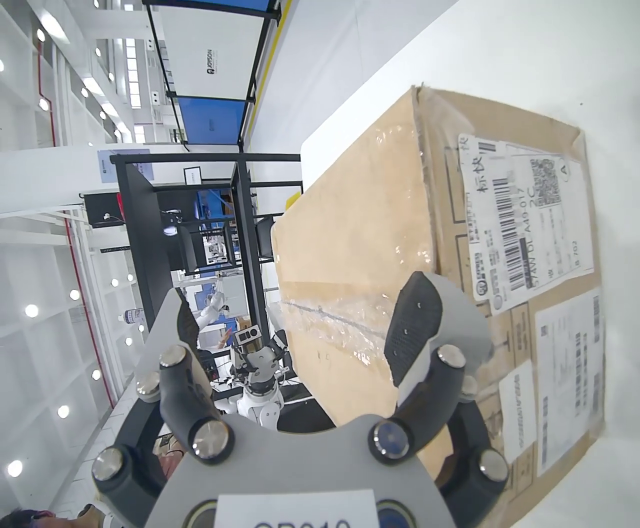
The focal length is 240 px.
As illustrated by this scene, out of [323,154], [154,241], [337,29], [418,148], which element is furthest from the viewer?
[337,29]

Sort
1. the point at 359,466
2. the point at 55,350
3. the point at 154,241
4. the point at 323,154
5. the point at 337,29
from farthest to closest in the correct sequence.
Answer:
the point at 55,350 → the point at 337,29 → the point at 154,241 → the point at 323,154 → the point at 359,466

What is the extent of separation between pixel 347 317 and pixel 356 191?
0.272 ft

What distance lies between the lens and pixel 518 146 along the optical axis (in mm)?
113

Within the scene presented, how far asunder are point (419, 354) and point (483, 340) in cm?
2.1

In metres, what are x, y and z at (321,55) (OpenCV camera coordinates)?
(0.057, -1.479, 1.609)

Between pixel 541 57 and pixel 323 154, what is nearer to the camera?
pixel 541 57

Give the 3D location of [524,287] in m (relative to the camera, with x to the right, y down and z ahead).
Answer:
(0.112, 0.012, 0.124)

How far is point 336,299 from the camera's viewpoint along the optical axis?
174 mm

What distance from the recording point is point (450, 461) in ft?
0.227

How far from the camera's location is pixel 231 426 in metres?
0.058

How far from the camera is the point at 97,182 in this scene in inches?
123.02

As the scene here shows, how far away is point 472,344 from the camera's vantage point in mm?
74

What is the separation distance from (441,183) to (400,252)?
3.4 centimetres

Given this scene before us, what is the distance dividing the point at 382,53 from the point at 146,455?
5.053 feet

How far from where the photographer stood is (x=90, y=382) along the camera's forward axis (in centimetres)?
428.3

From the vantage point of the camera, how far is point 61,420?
3546 millimetres

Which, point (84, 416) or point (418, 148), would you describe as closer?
point (418, 148)

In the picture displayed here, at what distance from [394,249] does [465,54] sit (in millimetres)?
251

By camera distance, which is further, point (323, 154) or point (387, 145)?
point (323, 154)

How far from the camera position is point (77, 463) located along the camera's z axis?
3.479 meters

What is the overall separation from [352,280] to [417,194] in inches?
2.76

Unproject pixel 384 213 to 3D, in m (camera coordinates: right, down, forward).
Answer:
(0.033, -0.024, 0.114)
